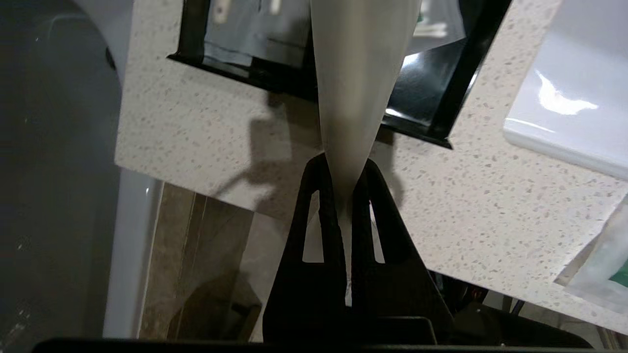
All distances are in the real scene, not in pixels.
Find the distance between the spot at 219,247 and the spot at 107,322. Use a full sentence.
In the real scene, the spot at 219,247 and the spot at 107,322 are separated by 32.1 centimeters, point to point.
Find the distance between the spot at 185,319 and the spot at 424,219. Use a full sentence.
In the real scene, the spot at 185,319 and the spot at 424,219 are separated by 74.8 centimeters, point to point.
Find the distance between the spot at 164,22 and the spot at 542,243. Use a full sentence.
In the real scene, the spot at 164,22 and the spot at 542,243 are separated by 37.1 centimeters, point to point.
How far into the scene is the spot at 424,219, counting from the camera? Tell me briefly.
The spot at 424,219 is at a depth of 28.1 centimeters.
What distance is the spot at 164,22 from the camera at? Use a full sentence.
The z-distance from the camera to the spot at 164,22 is 26.1 centimeters.
